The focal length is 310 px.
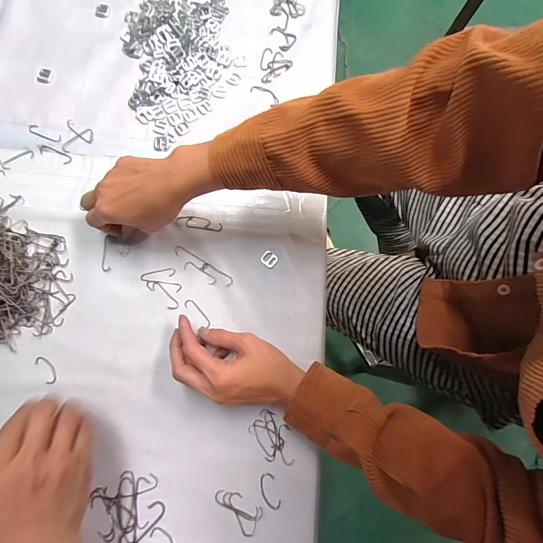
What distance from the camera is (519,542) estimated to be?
0.735 ft

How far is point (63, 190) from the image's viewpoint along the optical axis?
1.242ft

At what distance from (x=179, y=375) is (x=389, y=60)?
1748 millimetres

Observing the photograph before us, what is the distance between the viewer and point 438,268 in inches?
17.54

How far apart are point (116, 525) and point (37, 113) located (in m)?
0.485

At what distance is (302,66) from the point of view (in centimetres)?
42.2

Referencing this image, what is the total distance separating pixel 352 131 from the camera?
24.1 cm

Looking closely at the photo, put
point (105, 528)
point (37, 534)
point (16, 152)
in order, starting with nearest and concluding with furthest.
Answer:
point (37, 534)
point (105, 528)
point (16, 152)

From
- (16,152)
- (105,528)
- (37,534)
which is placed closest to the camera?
(37,534)

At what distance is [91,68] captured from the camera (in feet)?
1.357

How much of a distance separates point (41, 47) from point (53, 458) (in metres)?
0.498

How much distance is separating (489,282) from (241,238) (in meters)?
0.281

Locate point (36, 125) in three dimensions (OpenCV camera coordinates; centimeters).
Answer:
(-29.6, -18.4, 39.0)

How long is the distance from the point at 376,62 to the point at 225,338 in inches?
65.24

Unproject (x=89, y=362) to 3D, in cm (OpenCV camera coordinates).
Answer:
(-20.2, 10.1, 34.4)

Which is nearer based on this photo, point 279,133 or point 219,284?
point 279,133

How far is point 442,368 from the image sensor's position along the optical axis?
1.314ft

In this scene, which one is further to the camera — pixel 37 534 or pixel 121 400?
pixel 121 400

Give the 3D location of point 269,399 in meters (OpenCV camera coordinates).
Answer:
(-0.002, 0.126, 0.306)

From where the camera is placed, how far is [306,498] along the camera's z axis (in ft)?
1.071

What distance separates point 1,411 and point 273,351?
11.77 inches

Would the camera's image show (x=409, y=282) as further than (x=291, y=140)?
Yes
